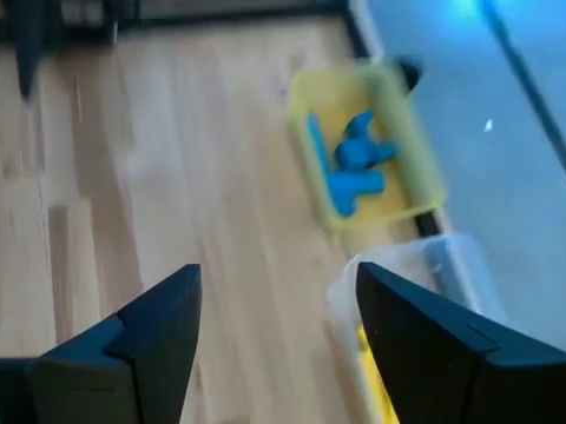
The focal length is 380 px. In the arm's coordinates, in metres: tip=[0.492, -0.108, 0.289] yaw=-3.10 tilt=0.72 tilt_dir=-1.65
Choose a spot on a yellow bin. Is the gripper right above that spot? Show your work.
Yellow bin: pixel (333, 93)
Where the gripper would land: (227, 333)
Offset right in the image ≈ 0.129 m
Offset up in the image ≈ 0.294 m
Image right, in the arm's axes = (cos(yaw), sin(yaw)) = (cos(-3.10), sin(-3.10)) = (-0.999, -0.042)
Image up, in the arm's axes = (-sin(yaw), cos(yaw)) = (0.042, -0.999)
Move = offset right × image right + offset up × image up = 0.129 × (-0.999, -0.042) + 0.294 × (0.042, -0.999) = (-0.117, -0.299) m
Goal = tip + move = (0.492, -0.108) + (-0.117, -0.299) = (0.375, -0.407) m
Distance to move = √((-0.117)² + (-0.299)²) = 0.321 m
Lined up (within 0.02 m)? 0.321 ≥ 0.02, so no
